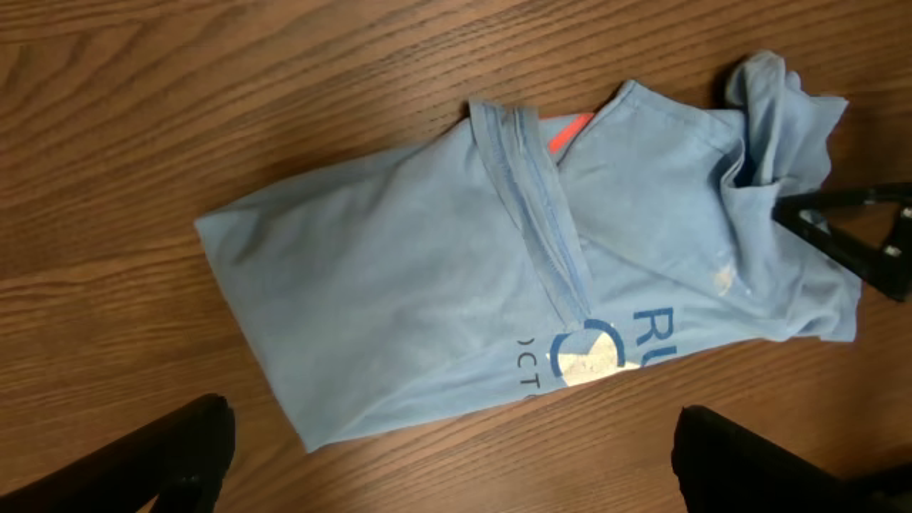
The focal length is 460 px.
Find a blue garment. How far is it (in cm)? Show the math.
Location: (466, 271)
Edge pixels: (509, 108), (566, 385)
Size in the image = √((566 − 509)² + (385 − 108)²) = 283 px
Real size ≈ 21.1 cm
Distance from the camera = focal length × real size ÷ size in the image = 460 × 21.1 ÷ 283 = 34.3 cm
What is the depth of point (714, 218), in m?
0.322
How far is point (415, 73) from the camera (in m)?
0.284
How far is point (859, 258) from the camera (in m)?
0.266
